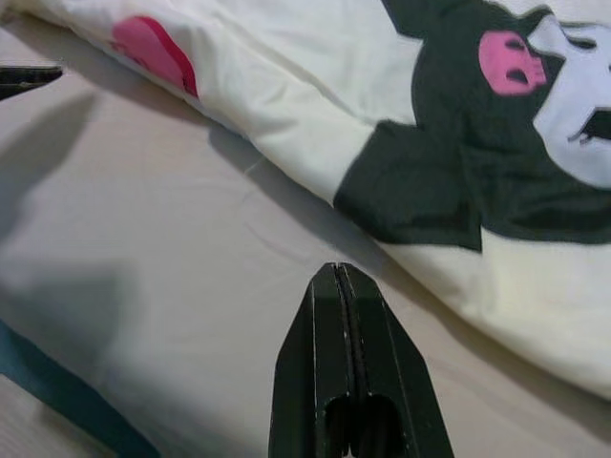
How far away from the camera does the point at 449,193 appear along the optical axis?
17.0 cm

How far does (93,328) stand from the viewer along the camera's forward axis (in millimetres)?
181

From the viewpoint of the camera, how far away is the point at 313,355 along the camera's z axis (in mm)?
71

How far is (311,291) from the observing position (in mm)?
90

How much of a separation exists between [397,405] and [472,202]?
12.5 cm

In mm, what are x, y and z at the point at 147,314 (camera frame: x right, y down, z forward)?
(-75, 42, 179)

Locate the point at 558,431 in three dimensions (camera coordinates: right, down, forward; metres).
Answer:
(0.095, 0.079, 0.146)

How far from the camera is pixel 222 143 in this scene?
0.741ft

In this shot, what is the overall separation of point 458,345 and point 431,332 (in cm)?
1.2

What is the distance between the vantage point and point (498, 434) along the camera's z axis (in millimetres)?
146

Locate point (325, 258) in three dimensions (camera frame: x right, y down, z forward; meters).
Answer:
(0.008, 0.016, 0.187)

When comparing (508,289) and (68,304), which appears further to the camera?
(68,304)

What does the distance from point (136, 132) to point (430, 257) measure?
185 millimetres

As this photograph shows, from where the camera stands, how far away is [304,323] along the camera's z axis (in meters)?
0.081

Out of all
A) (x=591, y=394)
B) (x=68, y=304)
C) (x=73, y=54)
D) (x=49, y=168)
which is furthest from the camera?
(x=73, y=54)

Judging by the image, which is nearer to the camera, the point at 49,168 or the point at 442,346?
the point at 442,346

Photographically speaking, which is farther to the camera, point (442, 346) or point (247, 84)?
point (247, 84)

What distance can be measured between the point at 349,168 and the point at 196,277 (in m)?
0.089

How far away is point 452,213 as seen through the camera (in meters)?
0.163

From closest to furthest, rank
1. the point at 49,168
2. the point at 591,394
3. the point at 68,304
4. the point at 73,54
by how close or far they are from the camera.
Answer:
the point at 591,394, the point at 68,304, the point at 49,168, the point at 73,54

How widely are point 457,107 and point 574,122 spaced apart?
0.054m

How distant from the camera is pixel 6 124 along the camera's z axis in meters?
0.233

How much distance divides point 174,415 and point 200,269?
65 mm
